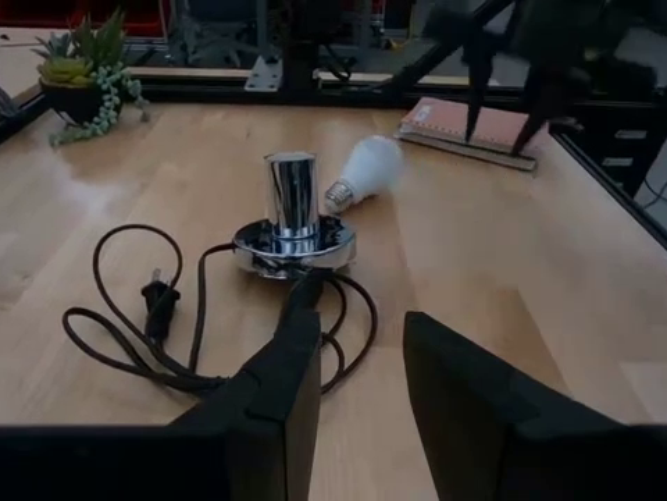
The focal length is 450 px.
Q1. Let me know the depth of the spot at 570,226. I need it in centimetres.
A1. Seen from the camera, the spot at 570,226 lies at a depth of 45.3 cm.

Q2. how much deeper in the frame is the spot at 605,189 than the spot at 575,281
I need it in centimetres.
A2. Measured from the camera, the spot at 605,189 sits behind the spot at 575,281 by 13.4 cm.

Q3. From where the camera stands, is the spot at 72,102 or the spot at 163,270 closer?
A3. Of the spot at 163,270 and the spot at 72,102, the one nearer the lens is the spot at 163,270.

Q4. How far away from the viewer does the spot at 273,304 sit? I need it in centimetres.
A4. The spot at 273,304 sits 34.5 cm from the camera.

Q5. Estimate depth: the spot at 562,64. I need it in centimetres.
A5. The spot at 562,64 is at a depth of 34.4 cm.

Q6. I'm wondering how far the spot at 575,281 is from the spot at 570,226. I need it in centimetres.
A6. As the crow flies, the spot at 570,226 to the spot at 575,281 is 9.2 cm.

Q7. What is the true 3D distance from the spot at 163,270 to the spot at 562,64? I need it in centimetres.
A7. The straight-line distance between the spot at 163,270 and the spot at 562,64 is 35.2 cm.

